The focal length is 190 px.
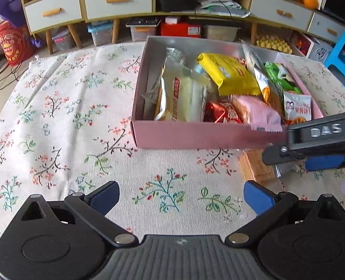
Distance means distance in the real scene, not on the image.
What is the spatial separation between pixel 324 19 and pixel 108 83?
1.439m

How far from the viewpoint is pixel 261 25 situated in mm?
1104

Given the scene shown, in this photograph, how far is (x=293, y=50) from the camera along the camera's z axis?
44.17 inches

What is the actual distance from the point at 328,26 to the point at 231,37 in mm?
770

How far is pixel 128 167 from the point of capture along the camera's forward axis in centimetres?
20.1

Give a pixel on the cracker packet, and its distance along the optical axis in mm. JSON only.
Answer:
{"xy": [256, 169], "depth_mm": 180}

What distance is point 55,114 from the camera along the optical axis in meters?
0.243

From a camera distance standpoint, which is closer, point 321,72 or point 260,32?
point 321,72

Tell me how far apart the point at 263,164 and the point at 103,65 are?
0.969 ft

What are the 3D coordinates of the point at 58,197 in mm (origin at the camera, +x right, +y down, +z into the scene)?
(-122, 62, 174)

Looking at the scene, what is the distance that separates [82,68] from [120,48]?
86 mm

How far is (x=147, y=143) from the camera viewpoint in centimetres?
20.5

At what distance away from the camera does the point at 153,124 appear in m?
0.179

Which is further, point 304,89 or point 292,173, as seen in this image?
point 304,89

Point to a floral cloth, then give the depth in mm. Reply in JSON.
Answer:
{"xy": [61, 127], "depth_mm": 229}

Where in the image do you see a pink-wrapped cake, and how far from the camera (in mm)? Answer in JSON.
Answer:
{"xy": [257, 114], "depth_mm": 187}

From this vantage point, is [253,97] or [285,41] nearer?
[253,97]

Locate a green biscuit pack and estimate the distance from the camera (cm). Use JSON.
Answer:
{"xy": [279, 75], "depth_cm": 25.1}

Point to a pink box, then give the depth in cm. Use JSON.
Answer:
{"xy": [196, 136], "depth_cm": 19.6}

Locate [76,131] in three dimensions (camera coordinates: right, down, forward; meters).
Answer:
(-0.122, -0.010, 0.225)

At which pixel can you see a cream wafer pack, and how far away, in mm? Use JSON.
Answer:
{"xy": [183, 98], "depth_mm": 210}

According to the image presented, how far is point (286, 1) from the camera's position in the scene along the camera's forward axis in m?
0.764

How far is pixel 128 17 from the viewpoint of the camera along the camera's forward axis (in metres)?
0.916
